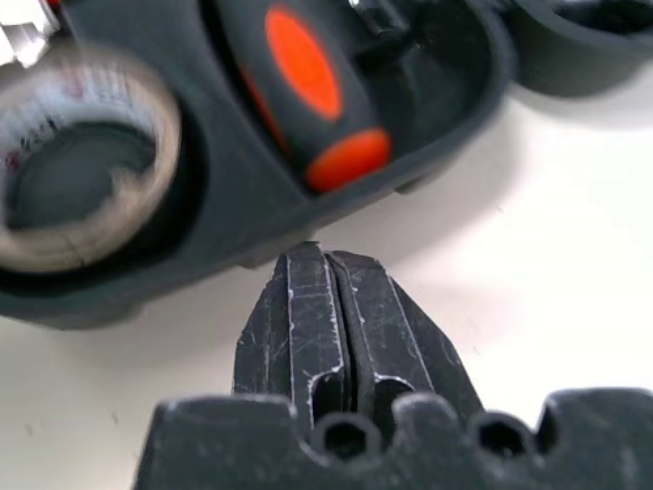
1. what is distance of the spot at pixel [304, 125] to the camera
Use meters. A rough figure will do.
It's 0.12 meters away.
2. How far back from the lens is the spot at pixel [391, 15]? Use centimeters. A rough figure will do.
About 14 centimeters.
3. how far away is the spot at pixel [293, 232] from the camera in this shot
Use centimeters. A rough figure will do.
The camera is 11 centimeters from the spot at pixel [293, 232].
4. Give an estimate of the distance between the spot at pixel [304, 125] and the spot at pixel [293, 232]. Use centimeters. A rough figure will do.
Around 3 centimeters.
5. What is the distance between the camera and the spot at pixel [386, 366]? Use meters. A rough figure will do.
It's roughly 0.06 meters from the lens.
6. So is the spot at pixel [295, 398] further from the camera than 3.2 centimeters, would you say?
Yes.
